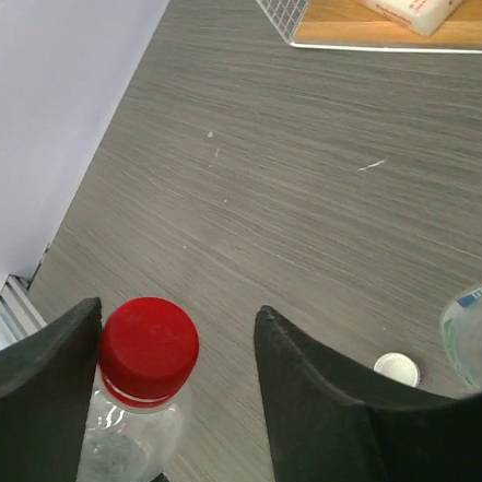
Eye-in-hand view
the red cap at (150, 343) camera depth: 13.0 cm.
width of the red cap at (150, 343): 2.9 cm.
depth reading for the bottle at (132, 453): 20.3 cm.
